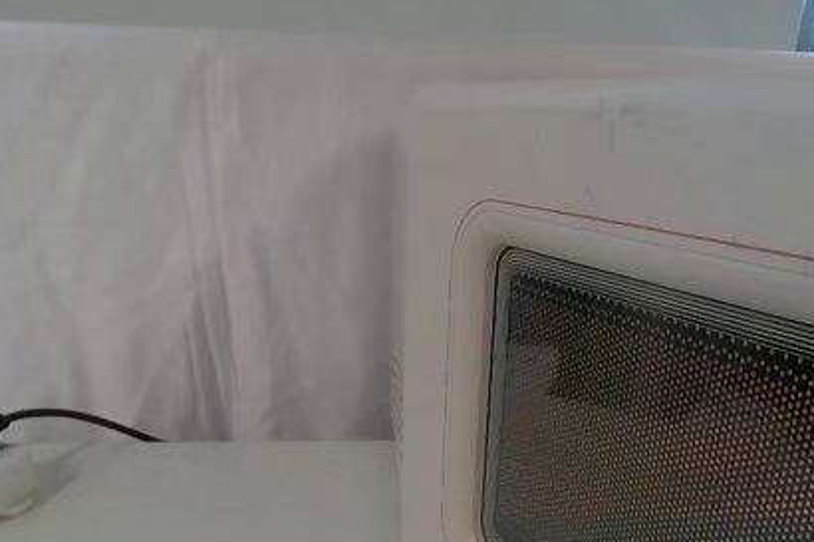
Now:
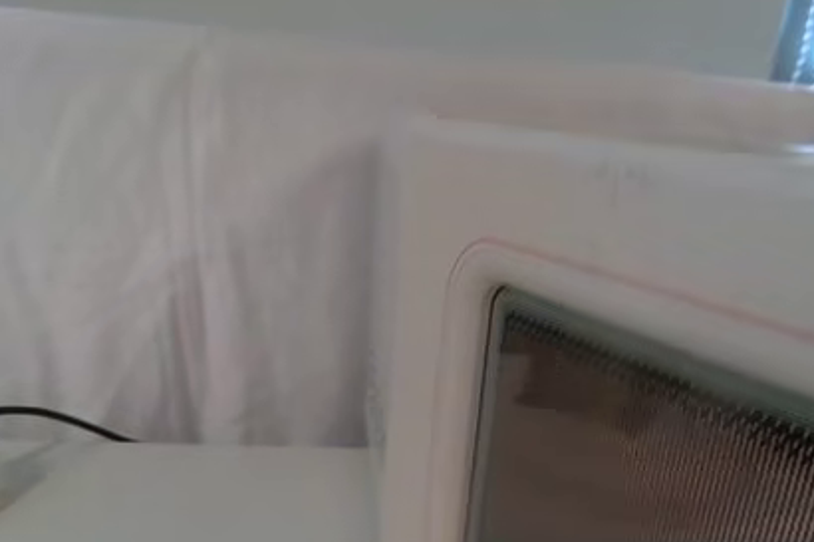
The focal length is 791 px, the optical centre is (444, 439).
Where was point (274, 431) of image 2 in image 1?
[303, 428]
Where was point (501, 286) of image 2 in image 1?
[506, 247]
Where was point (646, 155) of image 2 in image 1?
[639, 93]
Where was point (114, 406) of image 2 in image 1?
[144, 407]
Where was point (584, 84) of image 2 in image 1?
[599, 64]
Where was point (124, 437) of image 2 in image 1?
[155, 438]
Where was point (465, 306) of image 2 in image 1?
[471, 273]
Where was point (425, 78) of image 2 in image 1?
[438, 67]
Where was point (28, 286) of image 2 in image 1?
[57, 293]
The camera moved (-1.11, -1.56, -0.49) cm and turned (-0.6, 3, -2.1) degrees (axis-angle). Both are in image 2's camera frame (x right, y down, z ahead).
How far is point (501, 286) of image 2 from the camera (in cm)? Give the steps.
Same point in image 1: (506, 247)
Lens distortion: small
With the camera's turn undone = (506, 247) rotated by (0.6, -3, 2.1) degrees = (472, 240)
Shift in y = 240 − 286 = -46 px
Pixels from centre = 240 − 439 = -199 px
Depth = (focal length × move down − pixels from centre × move ahead) / shift = (791 × (-1.56) − (-199) × (-0.49)) / (-46) = (-1233.96 − 97.51) / (-46) = -1331.47 / (-46) = 28.9 cm
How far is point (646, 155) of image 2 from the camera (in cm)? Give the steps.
Same point in image 1: (639, 93)
Lens distortion: small
With the camera's turn undone = (639, 93) rotated by (0.6, -3, 2.1) degrees = (609, 94)
Shift in y = 94 − 155 = -61 px
Pixels from centre = 94 − 439 = -345 px
Depth = (focal length × move down − pixels from centre × move ahead) / shift = (791 × (-1.56) − (-345) × (-0.49)) / (-61) = (-1233.96 − 169.05) / (-61) = -1403.01 / (-61) = 23.0 cm
